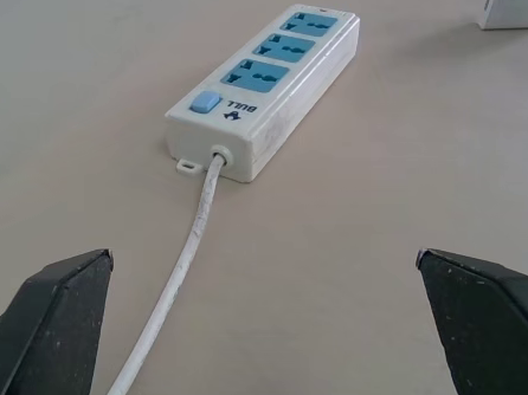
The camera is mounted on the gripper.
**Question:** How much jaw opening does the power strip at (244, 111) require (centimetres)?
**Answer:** About 6.0 centimetres.

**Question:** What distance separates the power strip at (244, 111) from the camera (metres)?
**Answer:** Its depth is about 0.249 metres.

